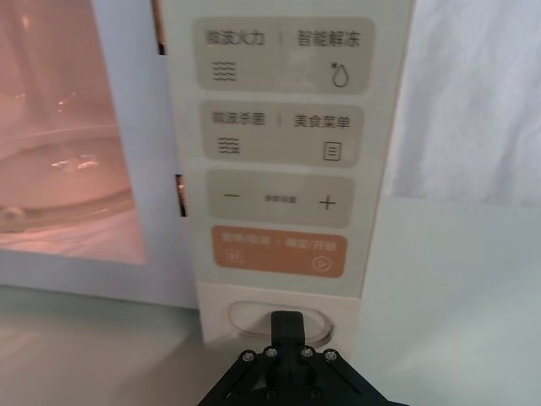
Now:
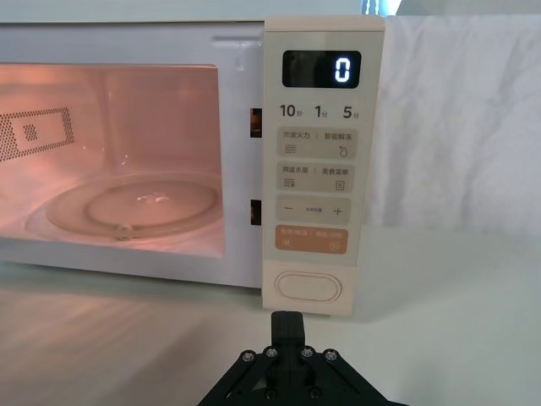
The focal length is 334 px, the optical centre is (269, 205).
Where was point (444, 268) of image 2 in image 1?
[485, 264]
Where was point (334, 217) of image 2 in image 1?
[321, 214]
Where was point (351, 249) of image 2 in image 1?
[352, 269]
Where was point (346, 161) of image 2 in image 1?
[345, 97]
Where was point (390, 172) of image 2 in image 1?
[408, 125]
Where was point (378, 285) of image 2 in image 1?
[391, 295]
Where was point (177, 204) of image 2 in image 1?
[107, 172]
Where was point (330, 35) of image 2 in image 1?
out of view
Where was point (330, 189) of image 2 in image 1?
[313, 160]
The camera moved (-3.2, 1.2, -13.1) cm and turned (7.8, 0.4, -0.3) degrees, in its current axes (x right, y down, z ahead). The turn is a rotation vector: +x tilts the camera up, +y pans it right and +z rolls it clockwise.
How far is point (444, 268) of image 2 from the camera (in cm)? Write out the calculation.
In image 1: (485, 264)
Lens distortion: small
Corrected for the turn = (485, 264) rotated by (-7.8, -0.4, 0.3) degrees = (489, 313)
Shift in x = 489 - 444 = 45 px
Pixels from centre = 489 - 269 = 220 px
Depth = (focal length × move right - pixels from centre × move ahead) / shift = (334 × (-3.2) - 220 × (-13.1)) / 45 = (-1068.8 - (-2882)) / 45 = 1813.2 / 45 = 40.3 cm
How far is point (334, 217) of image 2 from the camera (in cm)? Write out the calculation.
In image 1: (321, 214)
Lens distortion: small
Corrected for the turn = (321, 214) rotated by (-7.8, -0.4, 0.3) degrees = (319, 260)
Shift in y = 260 - 217 = 43 px
Pixels from centre = 260 - 205 = 55 px
Depth = (focal length × move down - pixels from centre × move ahead) / shift = (334 × 1.2 - 55 × (-13.1)) / 43 = (400.8 - (-720.5)) / 43 = 1121.3 / 43 = 26.1 cm
